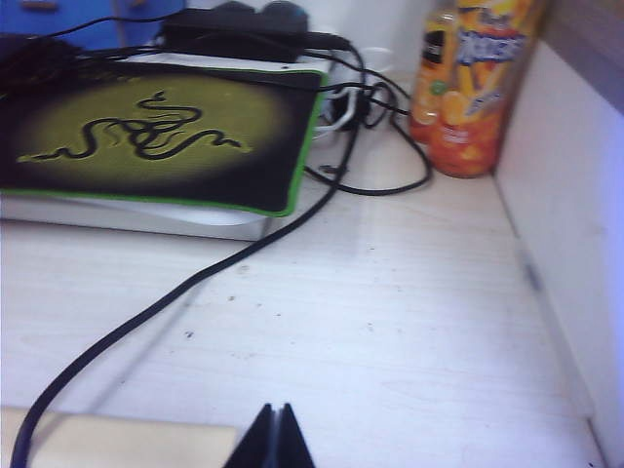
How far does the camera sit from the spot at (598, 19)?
About 11.0 inches.
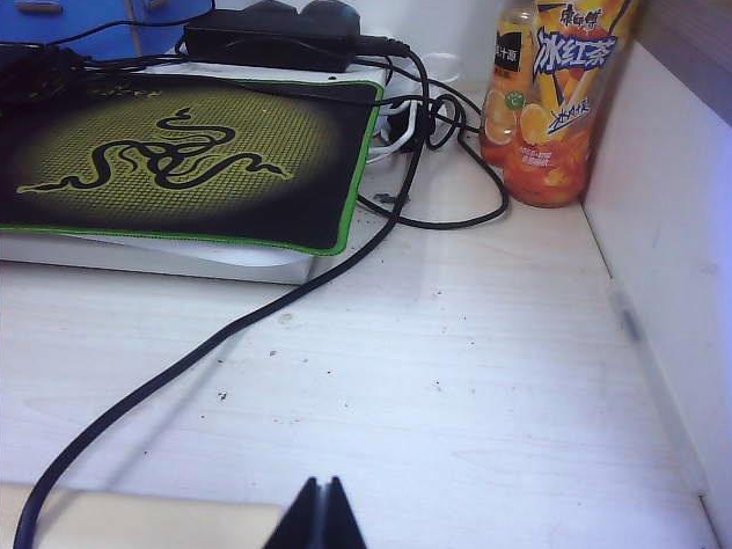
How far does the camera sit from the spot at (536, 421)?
About 10.5 inches.
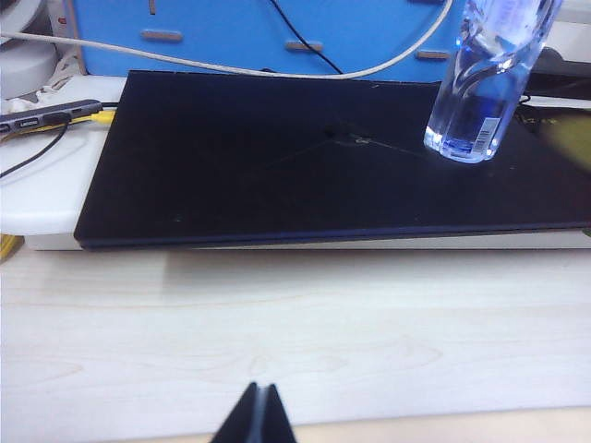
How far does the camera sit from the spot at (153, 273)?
About 12.3 inches.
